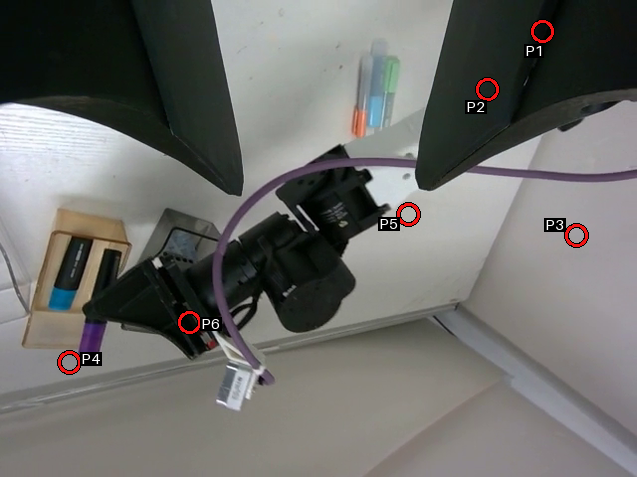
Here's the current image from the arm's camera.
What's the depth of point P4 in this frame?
55.5 centimeters or so.
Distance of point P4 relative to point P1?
Roughly 66.3 centimeters.
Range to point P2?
8.9 centimeters or so.
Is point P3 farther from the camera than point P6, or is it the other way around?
It would be point P3.
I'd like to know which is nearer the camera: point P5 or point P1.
Point P1 is closer.
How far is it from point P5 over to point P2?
I'd say 66.6 centimeters.
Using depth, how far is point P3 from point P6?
About 80.2 centimeters, straight-line.
